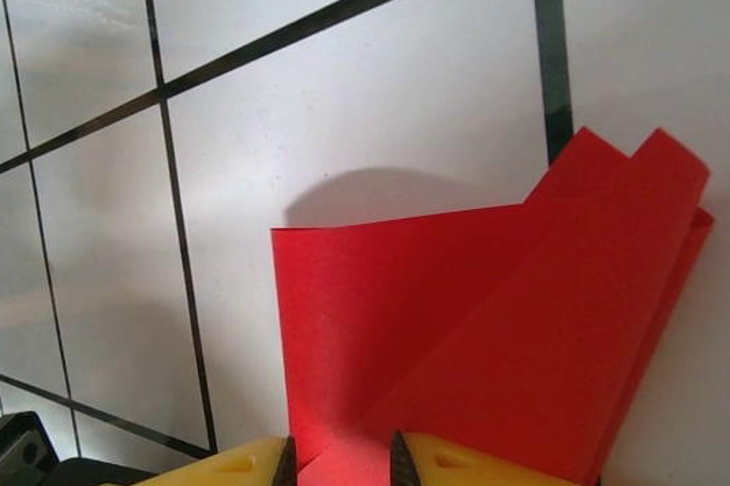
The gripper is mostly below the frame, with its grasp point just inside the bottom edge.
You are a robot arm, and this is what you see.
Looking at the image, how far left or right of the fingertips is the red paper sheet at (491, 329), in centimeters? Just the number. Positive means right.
+2.2
